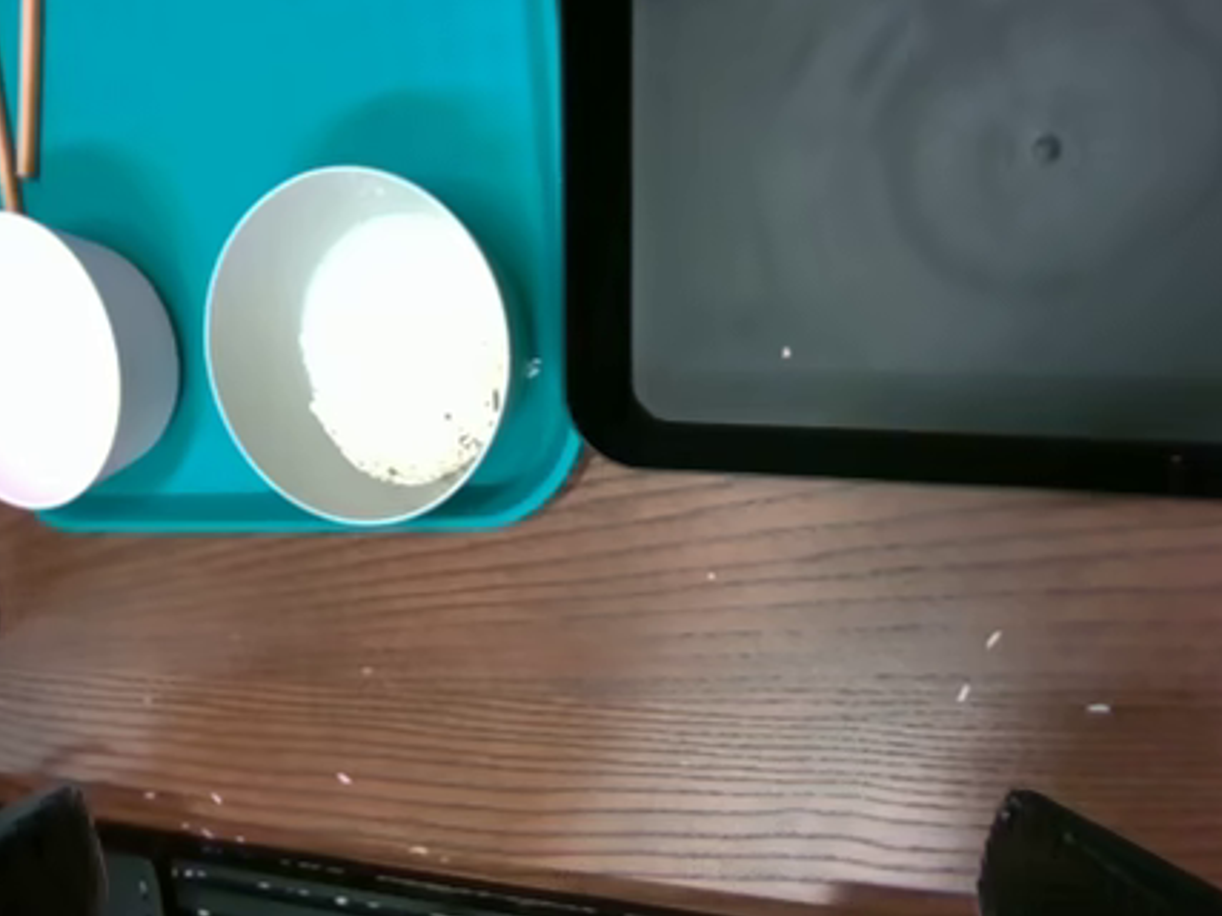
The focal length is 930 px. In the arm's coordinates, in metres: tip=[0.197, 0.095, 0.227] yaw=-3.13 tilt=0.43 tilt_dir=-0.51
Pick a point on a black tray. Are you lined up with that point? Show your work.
Black tray: at (1003, 247)
Where the gripper would land: (795, 469)
Offset right in the picture ≈ 0.054 m
Offset up in the picture ≈ 0.069 m
Picture right, in the arm's axes = (cos(yaw), sin(yaw)) = (cos(-3.13), sin(-3.13)) = (-1.000, -0.012)
Picture up, in the arm's axes = (-sin(yaw), cos(yaw)) = (0.012, -1.000)
Move = offset right × picture right + offset up × picture up = 0.054 × (-1.000, -0.012) + 0.069 × (0.012, -1.000) = (-0.053, -0.070) m
Target = tip + move = (0.197, 0.095) + (-0.053, -0.070) = (0.144, 0.025) m
Length of the move = √((-0.053)² + (-0.070)²) = 0.088 m
Lined up (within 0.02 m)? 0.088 ≥ 0.02, so no
